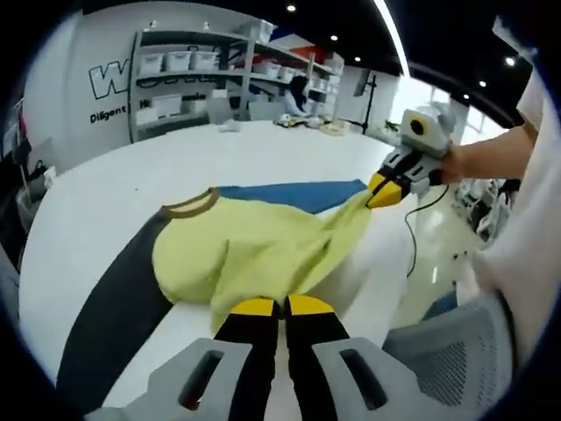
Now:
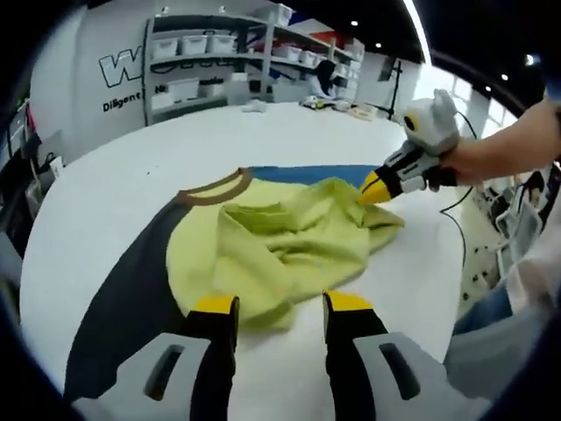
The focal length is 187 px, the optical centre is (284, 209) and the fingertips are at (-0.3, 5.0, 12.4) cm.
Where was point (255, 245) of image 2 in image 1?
[224, 254]
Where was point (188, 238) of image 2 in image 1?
[169, 246]
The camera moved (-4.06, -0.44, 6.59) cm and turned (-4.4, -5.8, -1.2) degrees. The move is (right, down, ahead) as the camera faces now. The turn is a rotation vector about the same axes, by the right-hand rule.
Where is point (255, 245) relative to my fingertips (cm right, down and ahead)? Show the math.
Same point in image 1: (224, 254)
Lens distortion: too large to triangulate
Estimated depth ≈ 16.6 cm
Right of the camera = (x - centre x) · depth / focal length = (255 - 284) · 16.6 / 187 = -2.6 cm
Down from the camera = (y - centre y) · depth / focal length = (245 - 209) · 16.6 / 187 = 3.2 cm
From the fingertips = (right, down, depth) - fingertips = (-2.6, 3.2, 16.6) - (-0.3, 5.0, 12.4) = (-2.3, -1.8, 4.2) cm
Between the fingers? no
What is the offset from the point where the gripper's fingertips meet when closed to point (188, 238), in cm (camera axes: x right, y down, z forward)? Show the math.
Same point in image 1: (169, 246)
Lens distortion: too large to triangulate
Estimated depth ≈ 20.5 cm
Right of the camera ≈ -11.8 cm
Down from the camera ≈ 3.5 cm
From the fingertips = (right, down, depth) - fingertips = (-11.8, 3.5, 20.5) - (-0.3, 5.0, 12.4) = (-11.5, -1.5, 8.1) cm
Between the fingers? no
